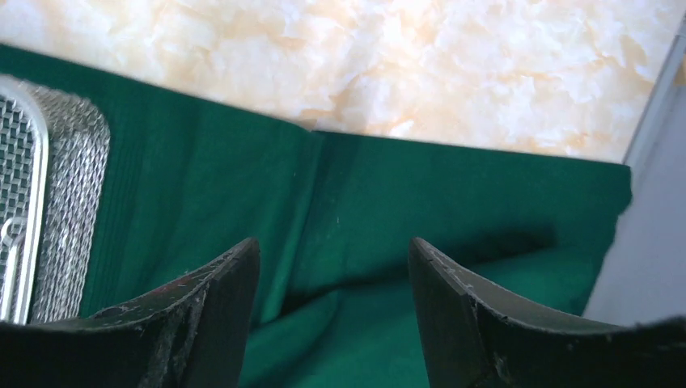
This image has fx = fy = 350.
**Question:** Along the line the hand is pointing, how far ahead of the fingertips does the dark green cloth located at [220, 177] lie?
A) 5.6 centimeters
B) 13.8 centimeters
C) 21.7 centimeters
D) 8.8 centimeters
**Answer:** D)

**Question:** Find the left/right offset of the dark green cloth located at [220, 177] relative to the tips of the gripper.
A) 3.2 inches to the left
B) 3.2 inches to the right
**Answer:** A)

